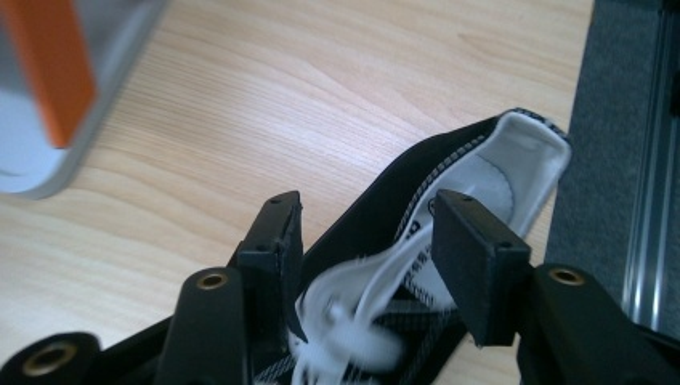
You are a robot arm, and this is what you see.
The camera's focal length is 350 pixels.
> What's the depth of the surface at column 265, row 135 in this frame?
About 20.8 cm.
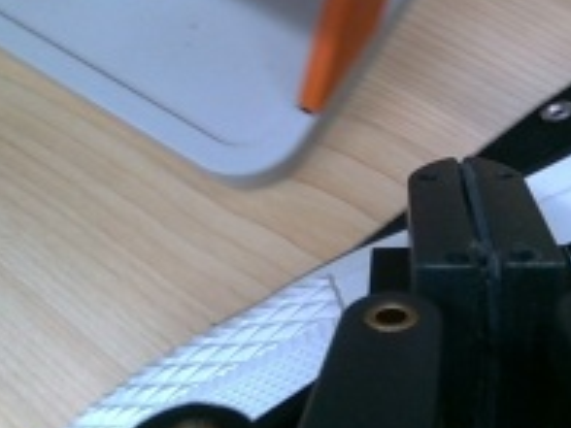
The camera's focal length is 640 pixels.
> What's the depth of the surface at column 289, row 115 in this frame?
About 19.7 cm.
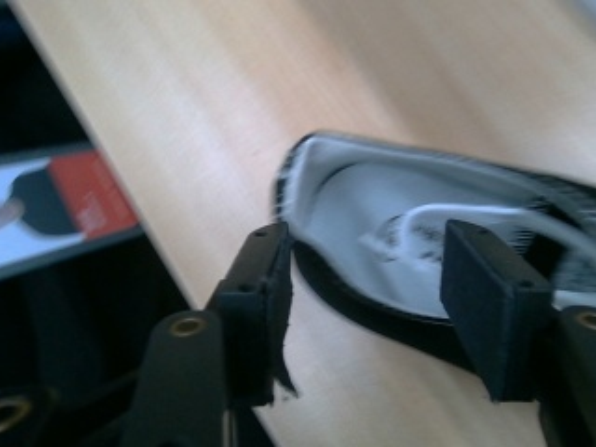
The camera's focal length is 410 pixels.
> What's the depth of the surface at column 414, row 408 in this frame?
About 16.7 cm.
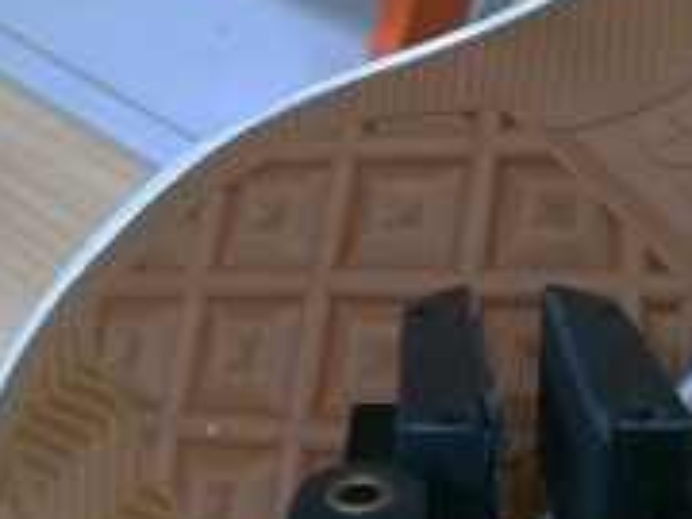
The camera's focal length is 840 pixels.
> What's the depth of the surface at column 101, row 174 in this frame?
About 21.9 cm.
